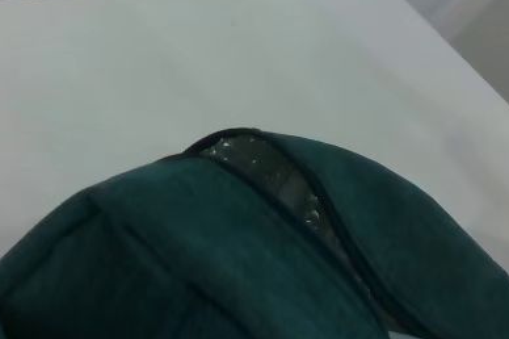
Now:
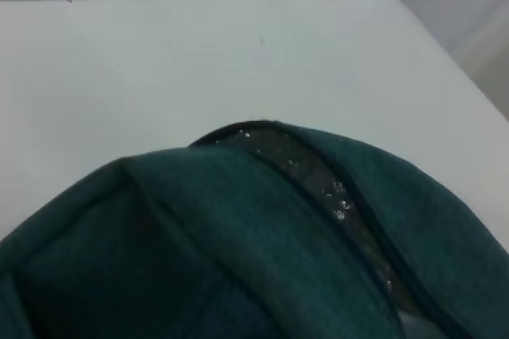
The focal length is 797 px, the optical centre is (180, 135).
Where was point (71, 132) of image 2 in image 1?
[42, 132]
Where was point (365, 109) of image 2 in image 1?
[342, 84]
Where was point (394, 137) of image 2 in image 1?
[373, 109]
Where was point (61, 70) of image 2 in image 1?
[28, 69]
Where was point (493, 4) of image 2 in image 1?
out of view
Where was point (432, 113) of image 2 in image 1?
[410, 82]
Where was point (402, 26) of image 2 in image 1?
out of view
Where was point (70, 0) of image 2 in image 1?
out of view
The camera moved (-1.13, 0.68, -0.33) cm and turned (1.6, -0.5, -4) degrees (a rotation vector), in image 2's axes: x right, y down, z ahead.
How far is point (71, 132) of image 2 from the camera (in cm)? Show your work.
Same point in image 1: (42, 132)
Lens distortion: small
With the camera's turn undone = (42, 132) rotated by (-1.6, 0.5, 4) degrees = (49, 145)
Parallax in x = 49 - 71 = -22 px
Pixels from centre = 49 - 180 = -131 px
Depth = (focal length × move right - pixels from centre × move ahead) / parallax = (797 × (-1.13) - (-131) × (-0.33)) / (-22) = (-900.61 - 43.23) / (-22) = -943.84 / (-22) = 42.9 cm
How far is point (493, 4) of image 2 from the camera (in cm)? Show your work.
Same point in image 1: out of view, so can't triangulate
Estimated depth ≈ 116.8 cm
